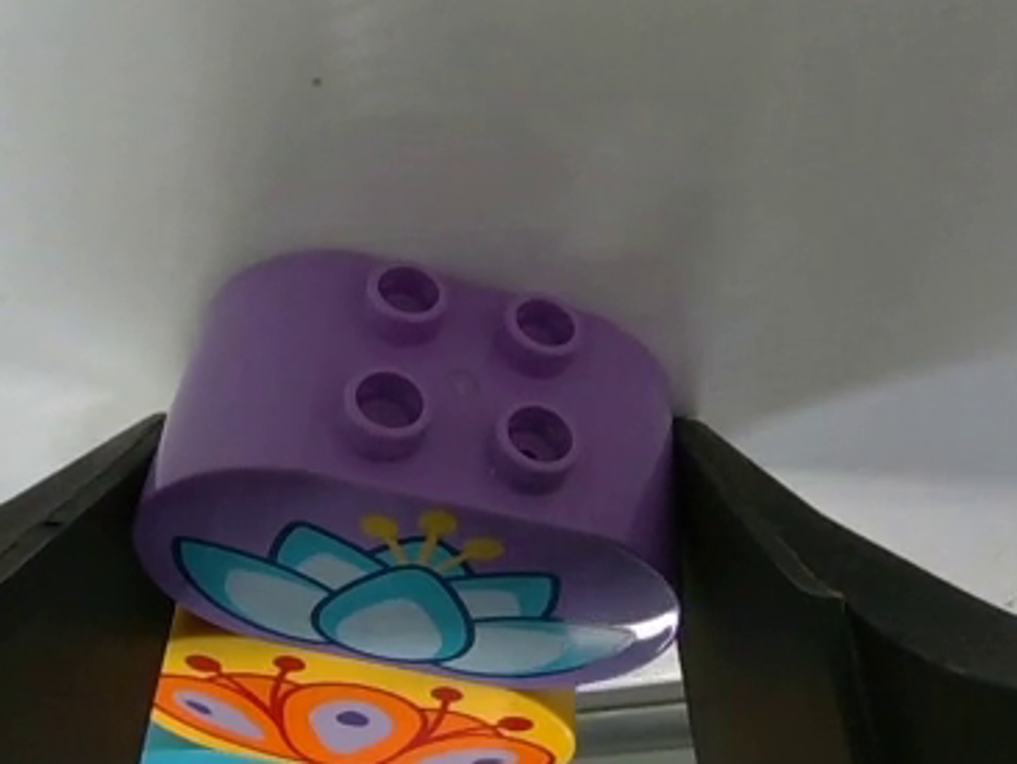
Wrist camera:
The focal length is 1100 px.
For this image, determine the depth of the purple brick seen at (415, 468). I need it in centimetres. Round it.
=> 11 centimetres
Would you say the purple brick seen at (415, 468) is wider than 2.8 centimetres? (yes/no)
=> Yes
